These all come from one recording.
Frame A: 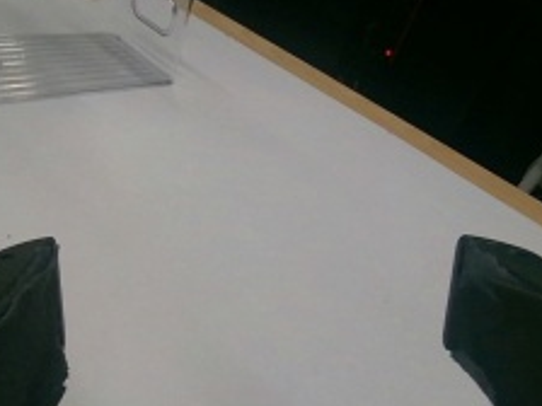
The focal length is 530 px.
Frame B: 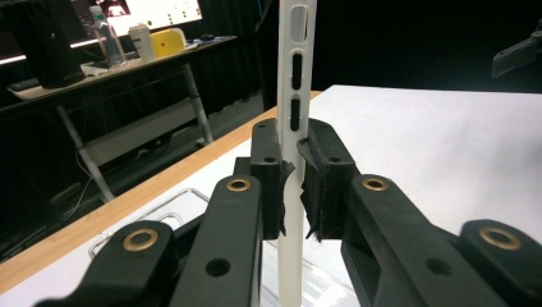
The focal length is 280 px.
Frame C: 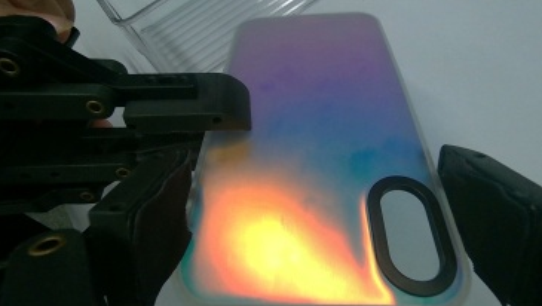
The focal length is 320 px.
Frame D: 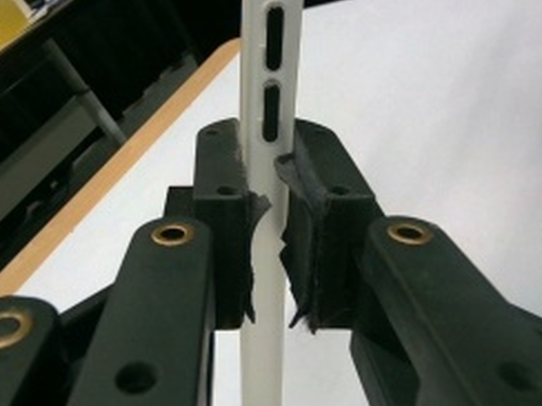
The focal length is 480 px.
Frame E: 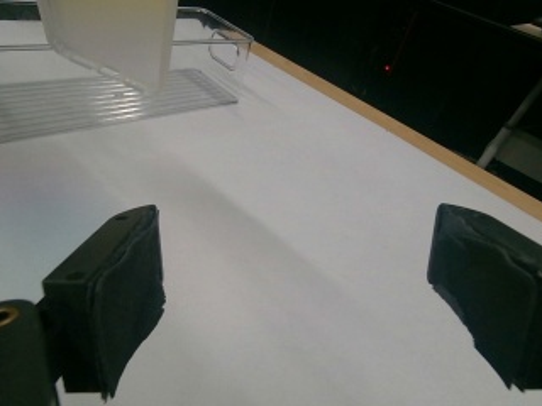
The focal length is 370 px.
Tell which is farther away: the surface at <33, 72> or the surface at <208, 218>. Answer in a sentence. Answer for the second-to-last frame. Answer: Of the surface at <33, 72> and the surface at <208, 218>, the camera is farther from the surface at <33, 72>.
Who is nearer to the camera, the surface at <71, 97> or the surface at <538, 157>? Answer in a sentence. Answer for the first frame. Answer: Comparing the surface at <71, 97> with the surface at <538, 157>, the nearer to the camera is the surface at <71, 97>.
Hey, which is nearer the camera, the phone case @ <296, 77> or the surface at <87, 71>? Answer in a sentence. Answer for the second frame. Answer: Of the phone case @ <296, 77> and the surface at <87, 71>, the camera is closer to the phone case @ <296, 77>.
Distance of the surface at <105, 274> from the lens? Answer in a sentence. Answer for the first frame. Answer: From where the picture was taken, the surface at <105, 274> is about 9.0 inches away.
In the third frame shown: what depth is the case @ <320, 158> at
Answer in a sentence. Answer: The camera's distance to the case @ <320, 158> comes out to 3.7 inches.
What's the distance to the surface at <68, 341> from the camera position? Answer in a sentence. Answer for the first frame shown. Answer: The estimated depth of the surface at <68, 341> from the camera is 7.6 inches.
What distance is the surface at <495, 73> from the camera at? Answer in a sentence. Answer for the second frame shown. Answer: The surface at <495, 73> appears at a camera distance of 11.9 inches.
